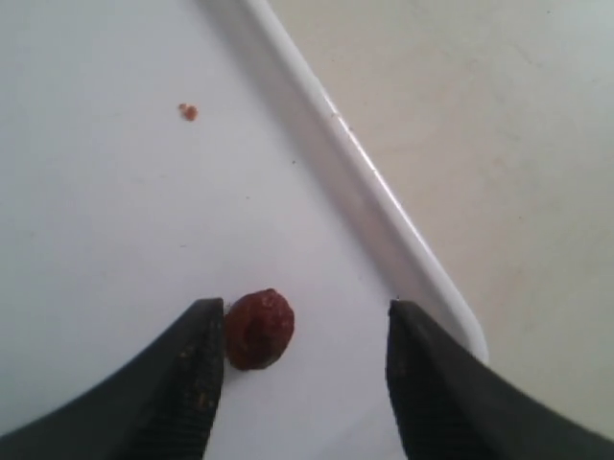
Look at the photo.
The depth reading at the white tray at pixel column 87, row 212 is 16.4 cm.
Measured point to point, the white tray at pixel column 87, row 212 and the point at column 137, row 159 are 2.5 cm apart.
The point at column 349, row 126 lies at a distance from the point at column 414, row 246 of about 5.0 cm.
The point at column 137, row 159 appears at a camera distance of 16.6 cm.
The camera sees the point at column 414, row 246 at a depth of 16.9 cm.
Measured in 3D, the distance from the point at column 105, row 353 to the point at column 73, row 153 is 6.9 cm.
